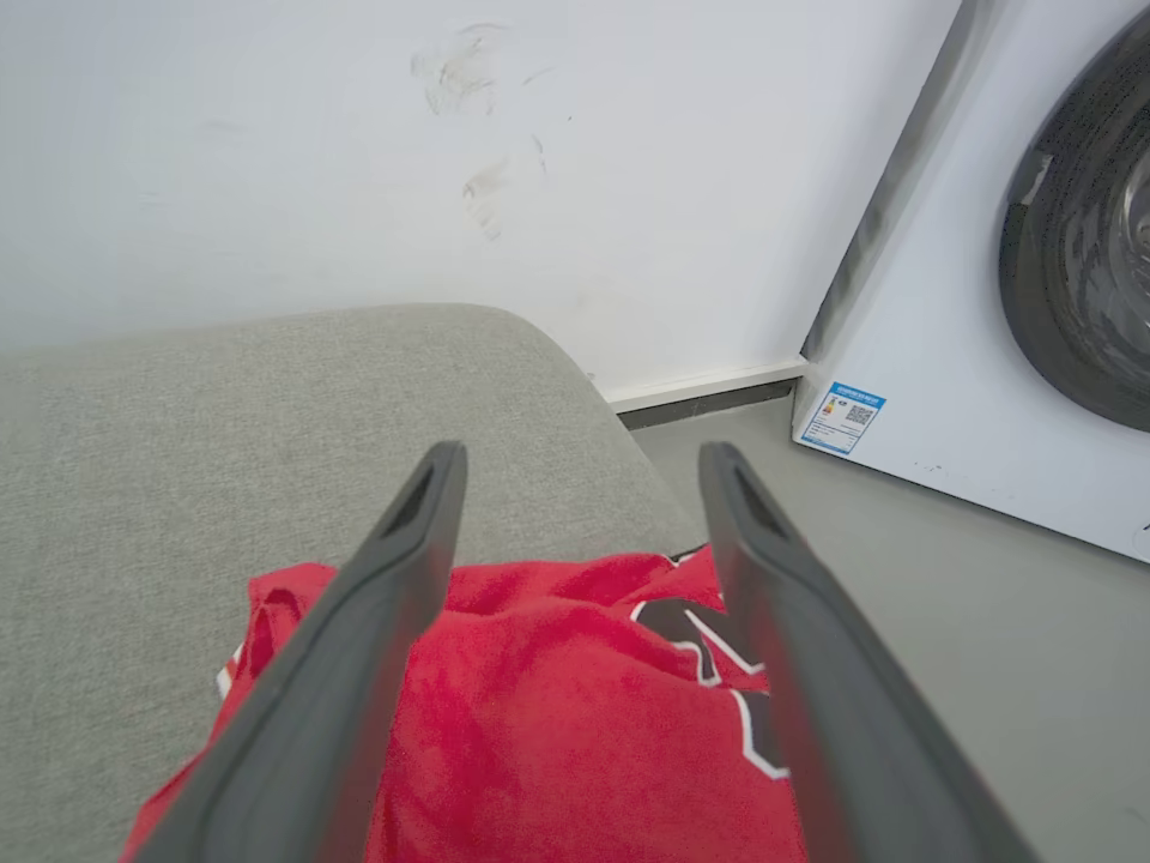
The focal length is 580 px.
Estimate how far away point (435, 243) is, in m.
0.545
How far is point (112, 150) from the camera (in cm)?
40.6
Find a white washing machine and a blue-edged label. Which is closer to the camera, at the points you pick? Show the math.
White washing machine: at (1075, 349), depth ≈ 59.2 cm
Blue-edged label: at (846, 411), depth ≈ 75.4 cm
Comparison: 59.2 < 75.4
Closer: white washing machine
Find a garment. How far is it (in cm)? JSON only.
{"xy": [585, 750], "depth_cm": 15.3}
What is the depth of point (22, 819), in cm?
15.4
